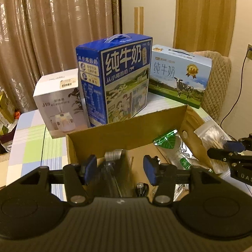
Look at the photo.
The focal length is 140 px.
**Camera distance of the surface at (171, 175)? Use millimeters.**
I'd say 88 mm.

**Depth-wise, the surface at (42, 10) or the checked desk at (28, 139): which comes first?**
The checked desk at (28, 139) is nearer the lens.

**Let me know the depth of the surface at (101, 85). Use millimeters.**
Looks like 333 mm.

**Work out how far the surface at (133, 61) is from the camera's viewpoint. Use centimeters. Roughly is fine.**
It's 38 cm away.

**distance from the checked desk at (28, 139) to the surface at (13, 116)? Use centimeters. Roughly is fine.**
Around 61 cm.

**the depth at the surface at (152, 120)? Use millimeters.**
Close to 371 mm.

